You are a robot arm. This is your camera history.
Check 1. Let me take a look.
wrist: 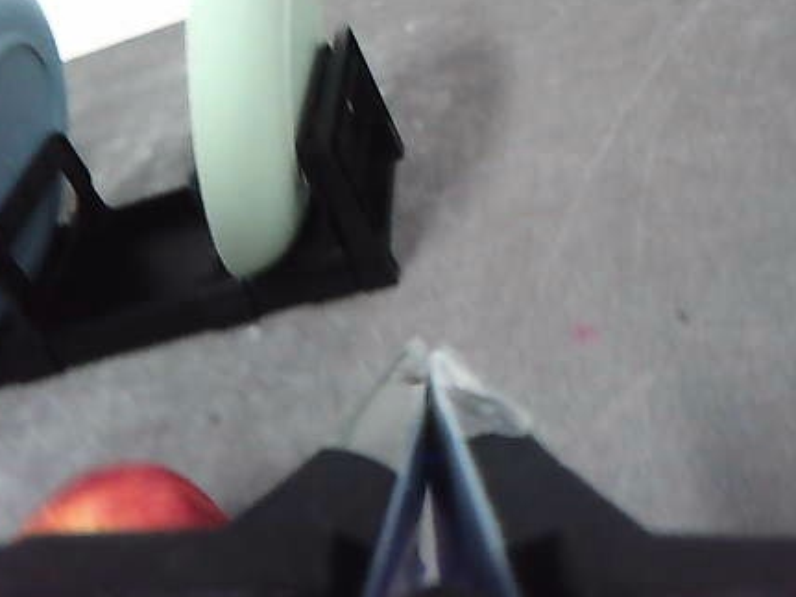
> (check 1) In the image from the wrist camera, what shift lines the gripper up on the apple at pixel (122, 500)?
left: 92 millimeters; down: 100 millimeters
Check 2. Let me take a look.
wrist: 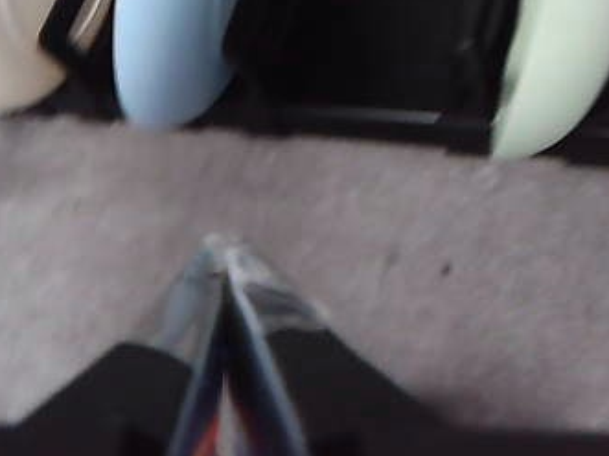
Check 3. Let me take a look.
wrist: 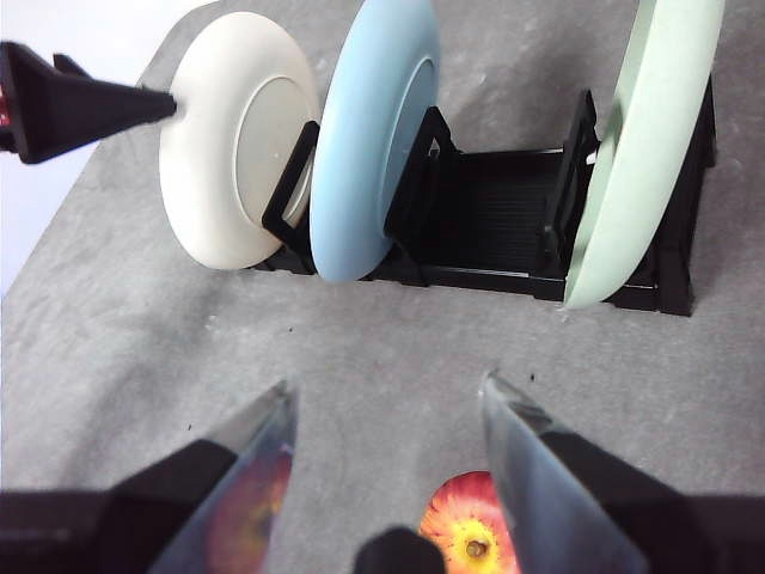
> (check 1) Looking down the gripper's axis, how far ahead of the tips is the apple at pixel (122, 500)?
88 millimeters
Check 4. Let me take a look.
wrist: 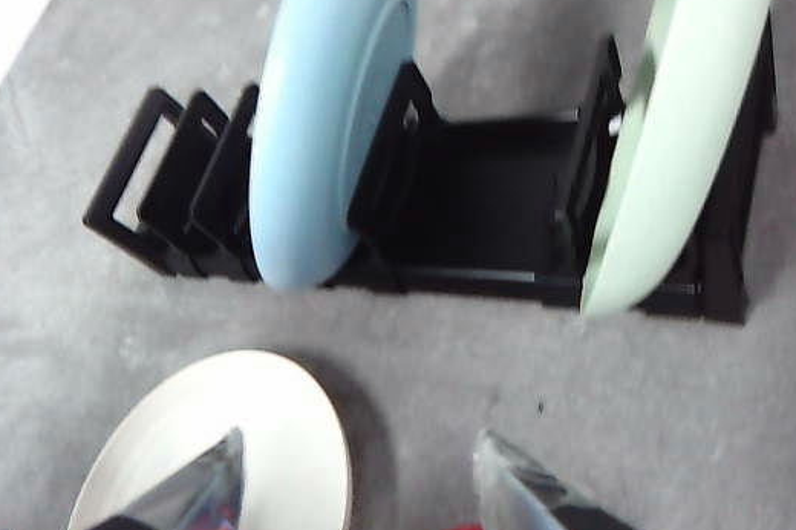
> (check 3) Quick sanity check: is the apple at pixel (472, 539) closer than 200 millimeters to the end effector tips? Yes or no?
yes
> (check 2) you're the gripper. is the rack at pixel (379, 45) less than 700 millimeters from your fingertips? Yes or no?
yes
